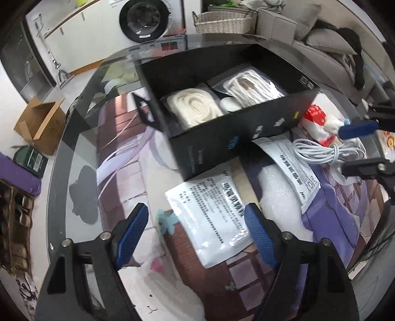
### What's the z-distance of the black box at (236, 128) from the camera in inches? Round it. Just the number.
4

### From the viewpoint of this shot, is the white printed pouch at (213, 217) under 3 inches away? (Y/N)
N

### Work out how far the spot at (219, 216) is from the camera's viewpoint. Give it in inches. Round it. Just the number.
5

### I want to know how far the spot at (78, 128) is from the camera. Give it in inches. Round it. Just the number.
8

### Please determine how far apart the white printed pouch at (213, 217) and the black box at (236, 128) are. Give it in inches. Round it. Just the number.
3

